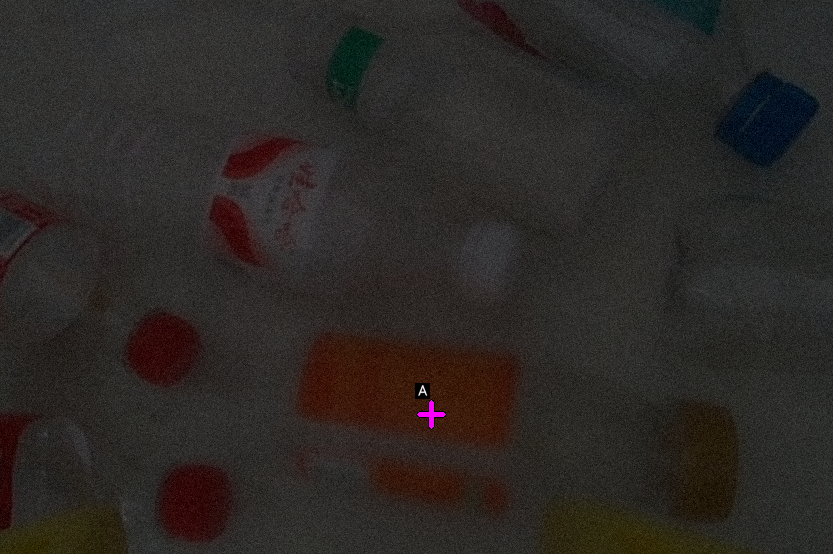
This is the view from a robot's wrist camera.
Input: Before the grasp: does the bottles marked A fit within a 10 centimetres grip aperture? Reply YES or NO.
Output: YES
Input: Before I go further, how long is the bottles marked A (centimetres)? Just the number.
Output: 15.7
